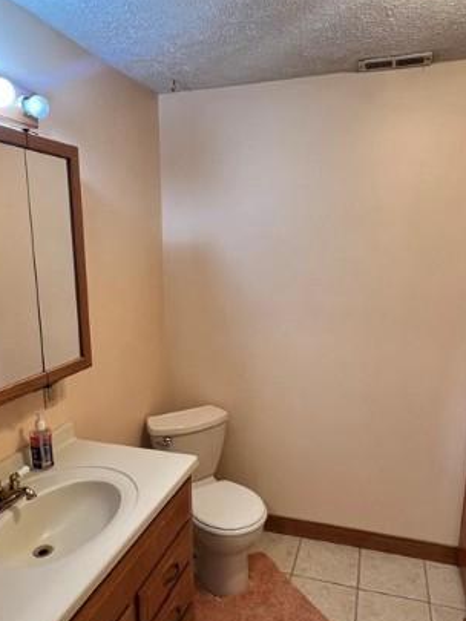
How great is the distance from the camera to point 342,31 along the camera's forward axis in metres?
1.76

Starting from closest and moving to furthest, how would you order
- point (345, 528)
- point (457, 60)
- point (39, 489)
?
point (39, 489), point (457, 60), point (345, 528)

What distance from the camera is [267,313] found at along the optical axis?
7.85 feet

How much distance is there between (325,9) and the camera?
161 cm

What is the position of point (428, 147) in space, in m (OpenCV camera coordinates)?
(0.82, -0.67, 2.09)

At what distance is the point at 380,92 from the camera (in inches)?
83.4

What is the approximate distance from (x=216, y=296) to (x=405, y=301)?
0.91 meters

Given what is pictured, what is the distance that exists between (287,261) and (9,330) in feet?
4.33

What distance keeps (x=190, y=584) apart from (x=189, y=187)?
1.77 meters

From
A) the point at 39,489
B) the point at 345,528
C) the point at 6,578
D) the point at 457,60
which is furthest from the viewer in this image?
the point at 345,528

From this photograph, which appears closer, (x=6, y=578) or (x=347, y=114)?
(x=6, y=578)

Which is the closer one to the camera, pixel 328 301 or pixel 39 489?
pixel 39 489

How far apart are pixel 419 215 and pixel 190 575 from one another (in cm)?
176

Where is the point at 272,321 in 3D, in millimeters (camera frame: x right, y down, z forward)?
(192, 69, 2391)

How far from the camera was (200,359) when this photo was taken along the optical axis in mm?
2523

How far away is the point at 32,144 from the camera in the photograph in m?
1.53

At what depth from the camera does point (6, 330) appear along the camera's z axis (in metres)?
1.45

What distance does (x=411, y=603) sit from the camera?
2056 mm

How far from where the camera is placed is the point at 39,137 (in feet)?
5.08

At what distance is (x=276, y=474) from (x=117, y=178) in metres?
1.67

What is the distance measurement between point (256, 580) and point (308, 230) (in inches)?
66.5

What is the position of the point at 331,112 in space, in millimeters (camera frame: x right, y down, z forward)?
(432, -854, 2187)

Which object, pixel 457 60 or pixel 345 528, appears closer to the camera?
pixel 457 60
